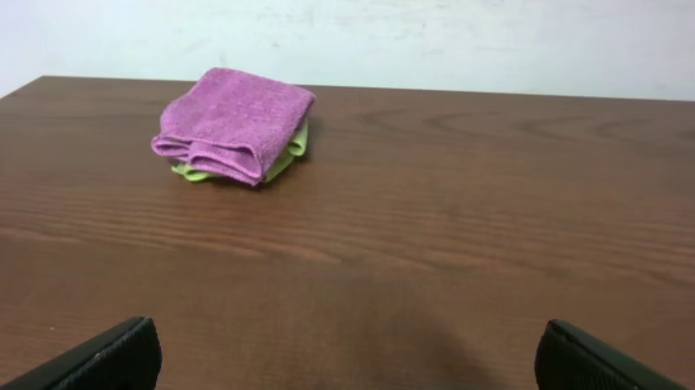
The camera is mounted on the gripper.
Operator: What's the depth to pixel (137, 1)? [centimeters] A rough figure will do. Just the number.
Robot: 59
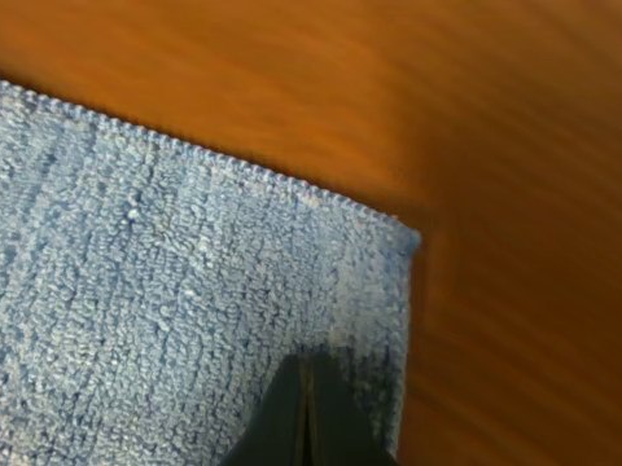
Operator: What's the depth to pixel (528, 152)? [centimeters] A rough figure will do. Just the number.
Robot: 12
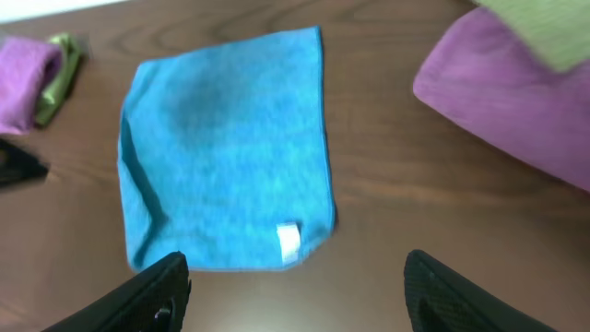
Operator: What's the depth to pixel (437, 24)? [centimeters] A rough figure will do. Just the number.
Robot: 34
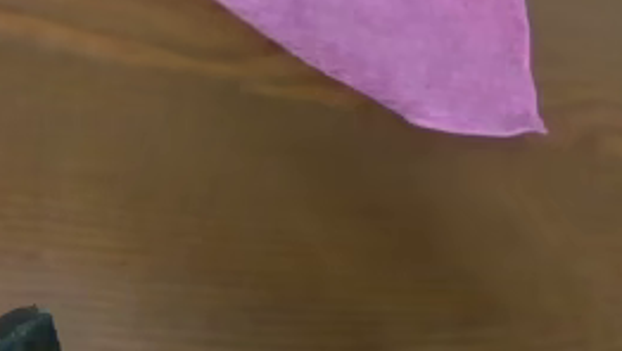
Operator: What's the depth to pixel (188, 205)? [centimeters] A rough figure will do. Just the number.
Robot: 37
